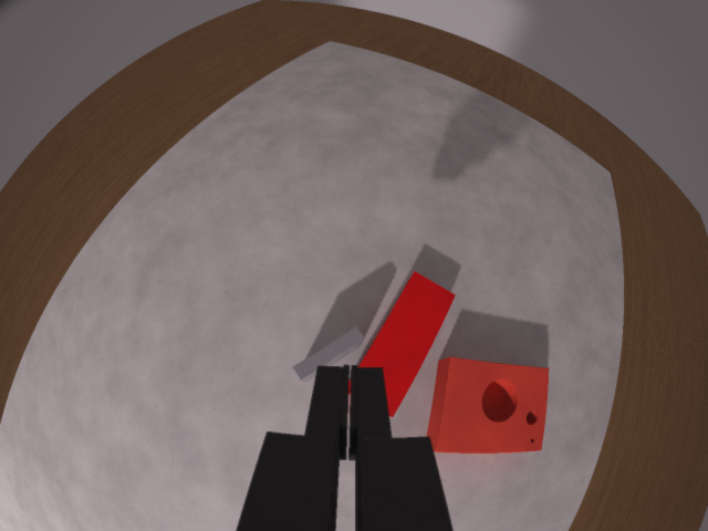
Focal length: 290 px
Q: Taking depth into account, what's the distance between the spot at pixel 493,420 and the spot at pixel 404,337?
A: 12 cm.
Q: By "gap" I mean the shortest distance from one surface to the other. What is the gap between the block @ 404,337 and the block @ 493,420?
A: 2 cm.
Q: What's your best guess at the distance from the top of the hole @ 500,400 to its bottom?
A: 2 cm.
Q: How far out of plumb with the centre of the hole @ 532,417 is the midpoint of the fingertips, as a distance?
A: 17 cm.
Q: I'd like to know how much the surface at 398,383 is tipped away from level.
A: 0 deg.
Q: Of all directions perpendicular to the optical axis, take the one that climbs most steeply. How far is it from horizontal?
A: 26 deg.
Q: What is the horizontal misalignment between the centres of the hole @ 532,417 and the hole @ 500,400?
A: 4 cm.
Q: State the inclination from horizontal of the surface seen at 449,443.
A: 0 deg.
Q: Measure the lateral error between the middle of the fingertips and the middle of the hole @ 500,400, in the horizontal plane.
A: 14 cm.
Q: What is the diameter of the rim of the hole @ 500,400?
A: 4 cm.
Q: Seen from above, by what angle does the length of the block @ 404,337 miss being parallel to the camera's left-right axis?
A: 59 deg.
